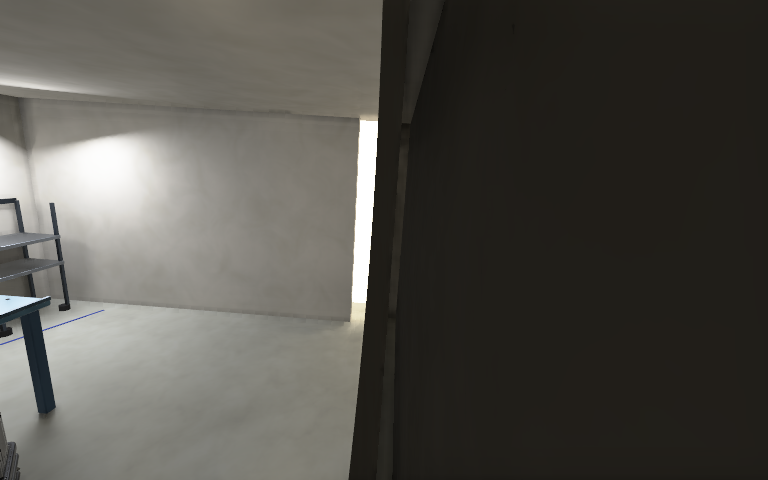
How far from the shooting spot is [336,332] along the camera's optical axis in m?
3.751

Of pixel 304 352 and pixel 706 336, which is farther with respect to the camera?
pixel 304 352

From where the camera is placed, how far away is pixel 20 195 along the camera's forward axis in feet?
12.166

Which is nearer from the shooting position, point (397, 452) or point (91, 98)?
point (397, 452)

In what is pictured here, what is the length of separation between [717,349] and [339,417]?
2.771 metres

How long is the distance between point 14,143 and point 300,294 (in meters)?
3.500

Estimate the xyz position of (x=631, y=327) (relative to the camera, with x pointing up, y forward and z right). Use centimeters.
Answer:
(-3.5, 13.4, 10.0)

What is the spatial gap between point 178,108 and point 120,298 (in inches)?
95.81

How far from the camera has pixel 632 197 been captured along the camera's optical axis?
0.455 ft

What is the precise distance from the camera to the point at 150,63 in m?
1.857

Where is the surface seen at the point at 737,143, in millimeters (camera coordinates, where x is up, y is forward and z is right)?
(28, 97, 104)

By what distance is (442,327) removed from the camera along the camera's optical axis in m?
0.592

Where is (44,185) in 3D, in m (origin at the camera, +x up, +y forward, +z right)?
(0.628, 3.815, -3.914)

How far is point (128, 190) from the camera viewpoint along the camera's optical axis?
378.5 cm

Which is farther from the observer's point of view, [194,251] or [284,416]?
[194,251]

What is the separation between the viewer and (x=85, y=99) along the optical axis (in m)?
3.455

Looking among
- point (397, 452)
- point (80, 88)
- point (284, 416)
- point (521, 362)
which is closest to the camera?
point (521, 362)

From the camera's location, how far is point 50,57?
1.868 meters

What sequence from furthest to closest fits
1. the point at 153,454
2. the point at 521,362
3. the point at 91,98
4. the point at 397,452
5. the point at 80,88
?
the point at 91,98, the point at 80,88, the point at 153,454, the point at 397,452, the point at 521,362

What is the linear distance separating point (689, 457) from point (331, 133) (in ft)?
12.185

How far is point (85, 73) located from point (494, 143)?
118.30 inches

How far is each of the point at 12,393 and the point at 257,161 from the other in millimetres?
2738

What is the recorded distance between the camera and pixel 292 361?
3158 mm
